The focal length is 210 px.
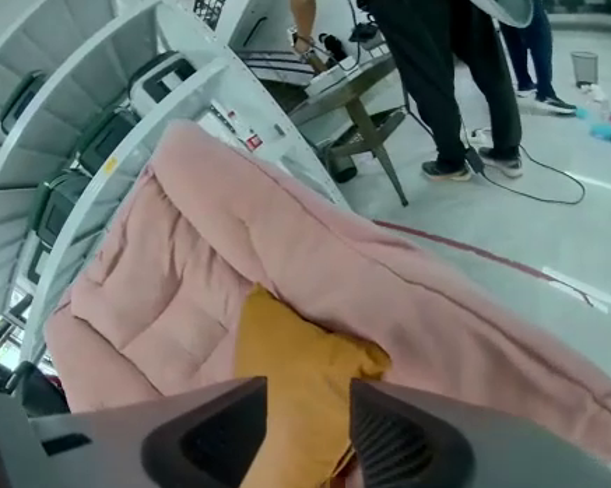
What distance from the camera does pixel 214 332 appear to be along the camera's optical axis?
390mm

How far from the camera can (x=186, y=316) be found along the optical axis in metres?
0.387

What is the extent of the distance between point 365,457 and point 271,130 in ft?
4.575

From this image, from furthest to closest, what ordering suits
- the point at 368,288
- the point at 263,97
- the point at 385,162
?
the point at 385,162 > the point at 263,97 > the point at 368,288

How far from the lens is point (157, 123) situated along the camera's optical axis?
24.55 inches

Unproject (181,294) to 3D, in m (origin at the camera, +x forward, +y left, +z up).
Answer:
(0.396, 0.262, -0.099)

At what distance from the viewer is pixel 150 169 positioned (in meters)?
0.399

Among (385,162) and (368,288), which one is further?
(385,162)

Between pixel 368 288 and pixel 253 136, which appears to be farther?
pixel 253 136

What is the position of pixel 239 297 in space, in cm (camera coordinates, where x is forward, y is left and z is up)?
(38.0, 12.5, -9.8)

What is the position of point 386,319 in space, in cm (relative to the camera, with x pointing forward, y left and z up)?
(14.4, -6.1, -5.5)

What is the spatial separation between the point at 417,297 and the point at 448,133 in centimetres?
101.6

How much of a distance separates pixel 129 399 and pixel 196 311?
9.96 inches

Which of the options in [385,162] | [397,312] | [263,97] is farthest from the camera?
[385,162]

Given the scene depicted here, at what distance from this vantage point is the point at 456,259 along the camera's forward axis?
27.40 inches

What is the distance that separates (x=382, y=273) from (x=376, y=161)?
1.605m

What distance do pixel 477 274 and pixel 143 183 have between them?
995mm

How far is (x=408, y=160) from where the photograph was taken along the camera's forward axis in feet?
4.258

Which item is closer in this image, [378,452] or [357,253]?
[378,452]

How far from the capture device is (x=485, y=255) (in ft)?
2.073

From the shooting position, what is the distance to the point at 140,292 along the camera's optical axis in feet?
1.199

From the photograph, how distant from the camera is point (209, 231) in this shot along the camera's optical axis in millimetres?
359

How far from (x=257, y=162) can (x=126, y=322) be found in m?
0.429
